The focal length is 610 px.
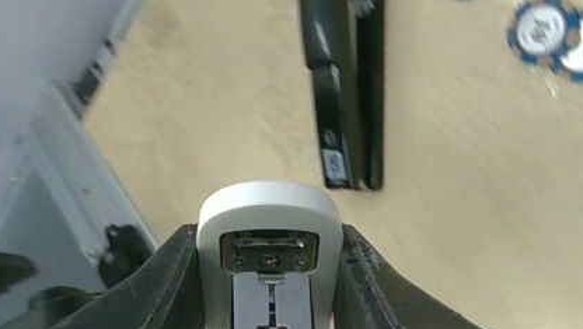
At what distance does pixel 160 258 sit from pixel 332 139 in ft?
0.933

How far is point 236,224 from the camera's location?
0.399 feet

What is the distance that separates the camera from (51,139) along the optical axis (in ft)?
2.154

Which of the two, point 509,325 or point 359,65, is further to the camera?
point 359,65

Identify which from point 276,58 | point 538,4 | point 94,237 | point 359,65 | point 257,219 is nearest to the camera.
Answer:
point 257,219

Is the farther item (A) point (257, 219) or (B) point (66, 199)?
(B) point (66, 199)

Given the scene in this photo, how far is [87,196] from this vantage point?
0.621m

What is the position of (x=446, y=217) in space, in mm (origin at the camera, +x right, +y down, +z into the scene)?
(99, 34, 393)

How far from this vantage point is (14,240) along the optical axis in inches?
27.93

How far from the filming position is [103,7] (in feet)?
2.026

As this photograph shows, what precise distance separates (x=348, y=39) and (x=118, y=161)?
30.3cm

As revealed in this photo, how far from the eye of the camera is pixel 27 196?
2.255 feet

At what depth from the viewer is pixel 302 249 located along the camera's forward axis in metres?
0.127

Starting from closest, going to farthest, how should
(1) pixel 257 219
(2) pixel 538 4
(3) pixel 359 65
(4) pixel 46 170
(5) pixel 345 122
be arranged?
(1) pixel 257 219 < (2) pixel 538 4 < (5) pixel 345 122 < (3) pixel 359 65 < (4) pixel 46 170

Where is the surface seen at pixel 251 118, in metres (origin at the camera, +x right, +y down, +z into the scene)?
(-0.032, -0.037, 0.489)

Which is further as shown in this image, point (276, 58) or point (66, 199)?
point (66, 199)

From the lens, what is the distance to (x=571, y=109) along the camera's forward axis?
0.346 metres

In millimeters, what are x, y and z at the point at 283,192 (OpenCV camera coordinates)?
(-2, 6, 124)

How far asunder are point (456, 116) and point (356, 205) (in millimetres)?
95

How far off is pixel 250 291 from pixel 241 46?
0.391 metres

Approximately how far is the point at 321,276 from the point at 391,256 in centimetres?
29.6

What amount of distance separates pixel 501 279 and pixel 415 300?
300 millimetres

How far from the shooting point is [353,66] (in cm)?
39.4
